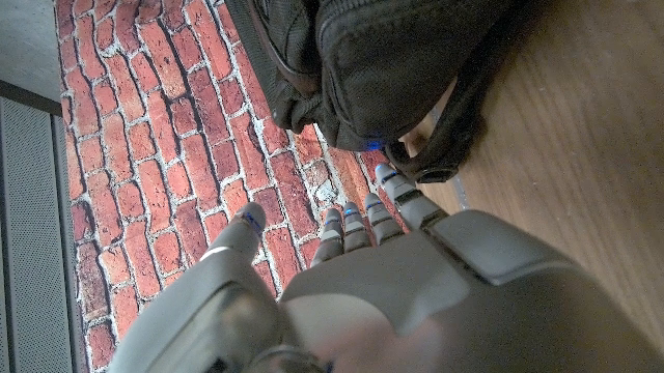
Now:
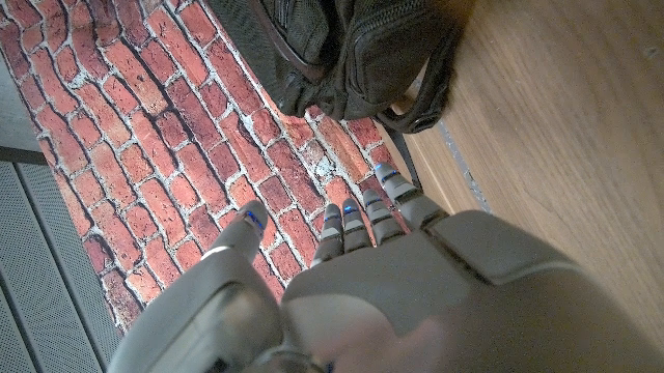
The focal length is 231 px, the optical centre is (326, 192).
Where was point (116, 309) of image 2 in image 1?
[82, 283]
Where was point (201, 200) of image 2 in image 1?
[193, 194]
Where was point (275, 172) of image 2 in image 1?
[273, 184]
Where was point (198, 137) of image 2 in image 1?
[207, 129]
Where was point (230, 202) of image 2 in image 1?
[221, 203]
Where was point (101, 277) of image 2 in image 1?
[77, 245]
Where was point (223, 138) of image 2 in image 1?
[230, 136]
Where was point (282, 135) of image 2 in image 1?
[290, 147]
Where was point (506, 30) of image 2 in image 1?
[568, 76]
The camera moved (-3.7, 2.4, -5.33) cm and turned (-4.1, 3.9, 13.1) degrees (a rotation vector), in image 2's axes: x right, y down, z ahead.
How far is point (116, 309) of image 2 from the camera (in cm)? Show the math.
Match in image 1: (82, 283)
Lens distortion: small, but non-square pixels can throw off triangulation
Depth: about 60.5 cm
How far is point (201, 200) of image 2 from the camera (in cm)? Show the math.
Match in image 1: (193, 194)
Lens distortion: small
Without the rotation = (193, 194) rotated by (4.1, -3.9, -13.1) degrees = (174, 210)
Shift in x = 174 - 201 = -27 px
Pixels from centre = 174 - 326 = -152 px
Depth = (focal length * move right - pixels from centre * move ahead) / shift = (231 * (-3.7) - (-152) * (-5.33)) / (-27) = (-854.7 - 810.16) / (-27) = -1664.86 / (-27) = 61.7 cm
